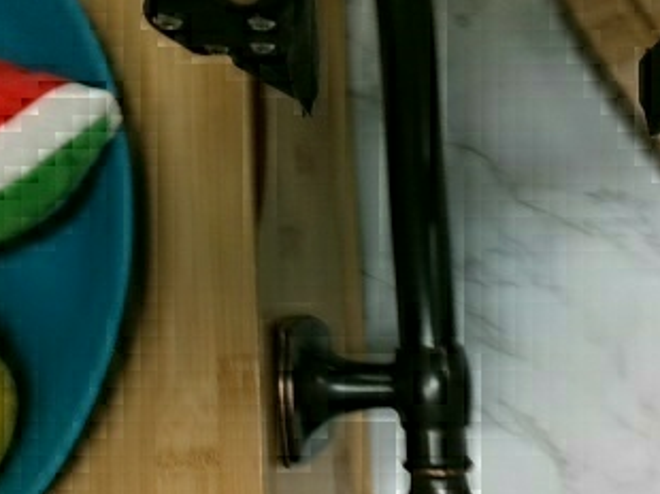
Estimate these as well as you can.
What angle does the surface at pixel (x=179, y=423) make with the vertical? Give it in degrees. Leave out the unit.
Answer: 89
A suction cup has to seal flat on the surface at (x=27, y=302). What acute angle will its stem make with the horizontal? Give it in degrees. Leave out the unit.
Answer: 89
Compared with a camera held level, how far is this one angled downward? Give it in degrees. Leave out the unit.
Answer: 72
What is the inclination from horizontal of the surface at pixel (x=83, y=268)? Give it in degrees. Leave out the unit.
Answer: 26
